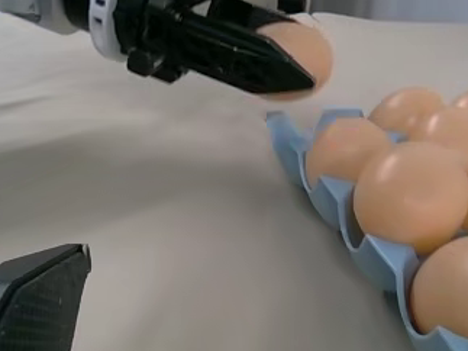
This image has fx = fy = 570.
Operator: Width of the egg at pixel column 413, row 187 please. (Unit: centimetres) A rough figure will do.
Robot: Best guess: 4 centimetres.
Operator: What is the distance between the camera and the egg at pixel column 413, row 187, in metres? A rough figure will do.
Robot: Somewhere near 0.21 metres.
